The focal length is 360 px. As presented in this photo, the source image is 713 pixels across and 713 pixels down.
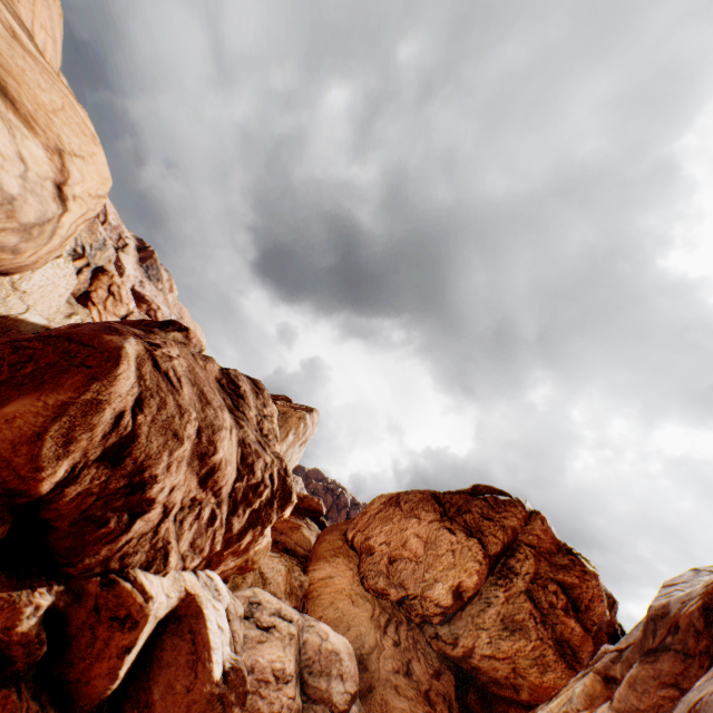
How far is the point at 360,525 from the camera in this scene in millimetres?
35562

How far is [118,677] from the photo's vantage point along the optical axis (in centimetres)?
1104

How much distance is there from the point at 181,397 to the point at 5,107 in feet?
46.3

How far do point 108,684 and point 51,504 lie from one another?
18.9 feet

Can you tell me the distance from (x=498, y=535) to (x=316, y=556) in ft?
57.2

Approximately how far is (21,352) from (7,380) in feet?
4.04

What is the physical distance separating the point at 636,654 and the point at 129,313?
193ft

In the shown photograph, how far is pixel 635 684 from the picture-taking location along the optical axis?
24.0ft

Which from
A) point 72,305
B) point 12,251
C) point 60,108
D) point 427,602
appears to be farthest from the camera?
point 427,602

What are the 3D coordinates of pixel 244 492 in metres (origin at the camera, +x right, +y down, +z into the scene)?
(-5.87, 7.16, 18.70)

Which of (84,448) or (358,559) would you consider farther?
(358,559)

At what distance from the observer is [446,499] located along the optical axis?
3522cm

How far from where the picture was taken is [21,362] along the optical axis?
12.4m

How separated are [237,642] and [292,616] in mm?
8192

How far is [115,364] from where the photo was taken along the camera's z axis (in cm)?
1290

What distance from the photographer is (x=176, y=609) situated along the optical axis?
13.7 metres

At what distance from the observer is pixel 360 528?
35.3m

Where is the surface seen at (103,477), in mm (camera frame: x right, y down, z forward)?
(-8404, 4008, 11820)

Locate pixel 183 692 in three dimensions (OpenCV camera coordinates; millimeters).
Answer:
(-5786, 11218, 11906)

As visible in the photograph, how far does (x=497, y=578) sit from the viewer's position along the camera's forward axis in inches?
1080

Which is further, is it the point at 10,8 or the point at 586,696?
the point at 586,696

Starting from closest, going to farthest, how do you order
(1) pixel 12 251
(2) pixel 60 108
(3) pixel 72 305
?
(1) pixel 12 251, (2) pixel 60 108, (3) pixel 72 305
